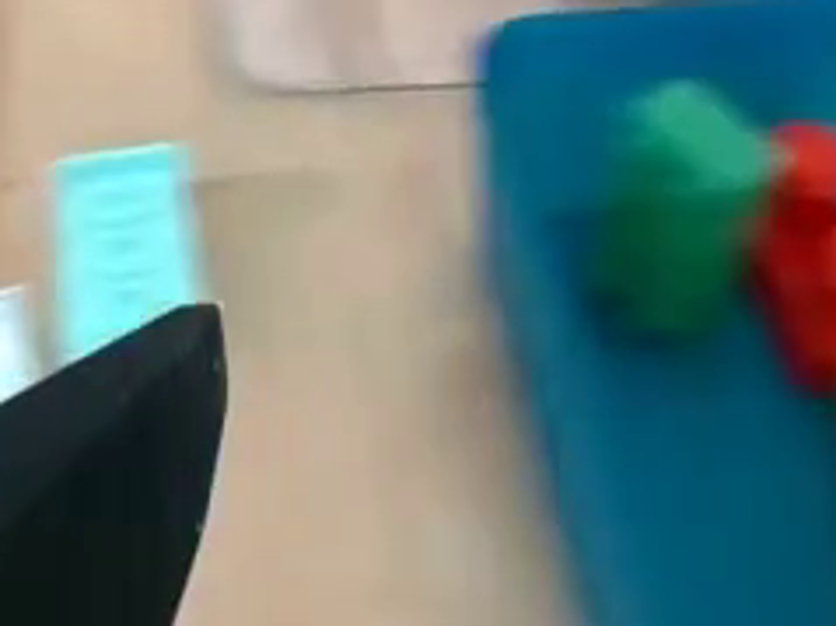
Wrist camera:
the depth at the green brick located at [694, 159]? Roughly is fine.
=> 10 inches.
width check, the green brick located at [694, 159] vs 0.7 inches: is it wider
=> Yes.
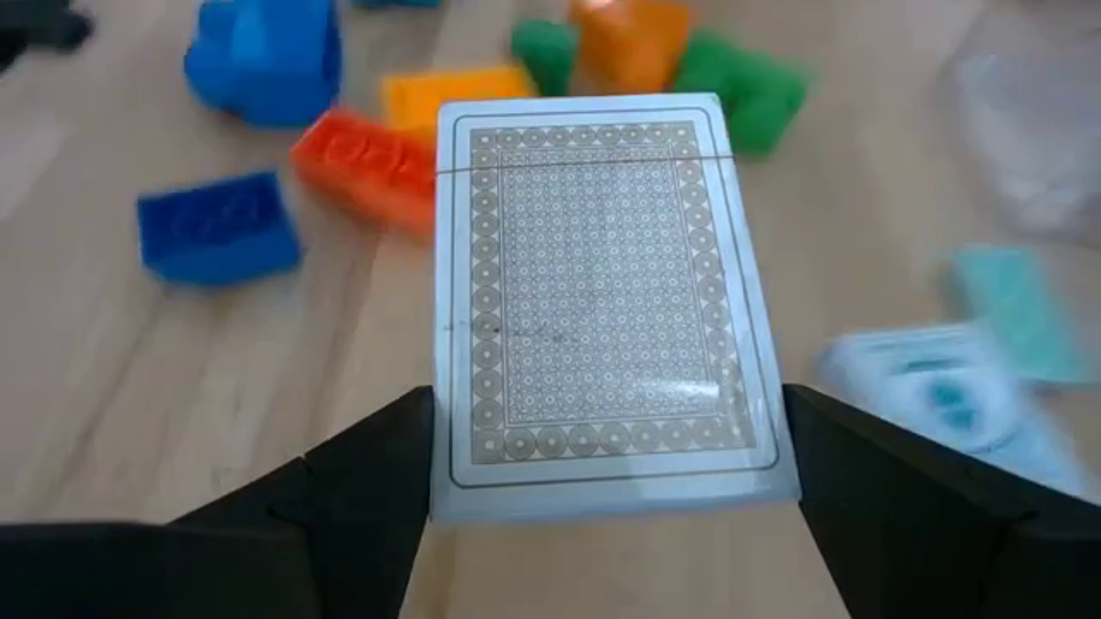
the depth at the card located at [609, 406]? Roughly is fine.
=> 4 inches.
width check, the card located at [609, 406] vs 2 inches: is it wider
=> Yes.
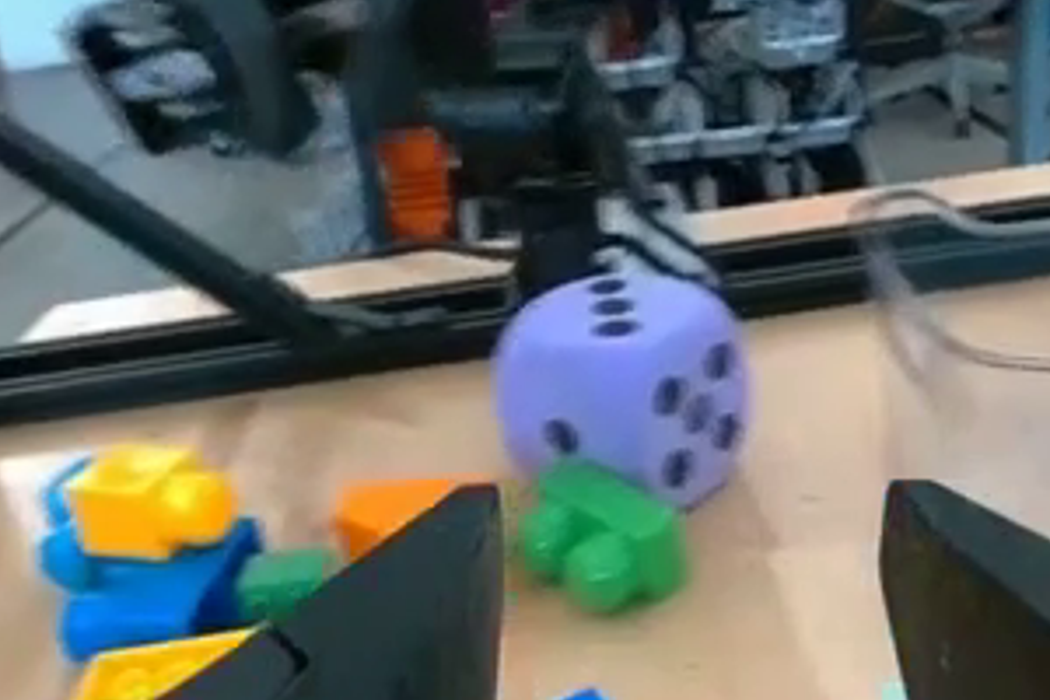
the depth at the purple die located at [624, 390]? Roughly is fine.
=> 17 inches.
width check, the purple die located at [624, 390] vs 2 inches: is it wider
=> Yes.
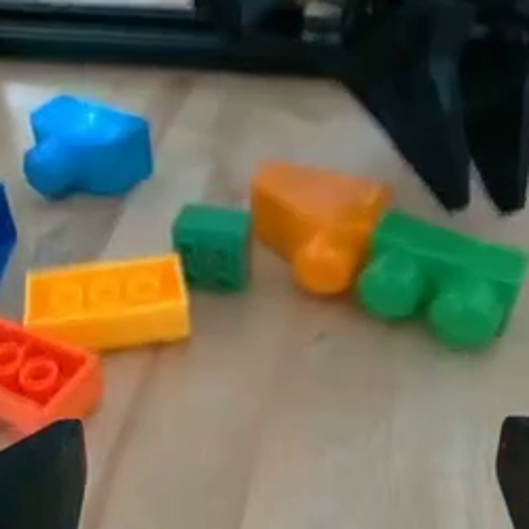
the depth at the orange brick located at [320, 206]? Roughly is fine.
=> 12 inches.
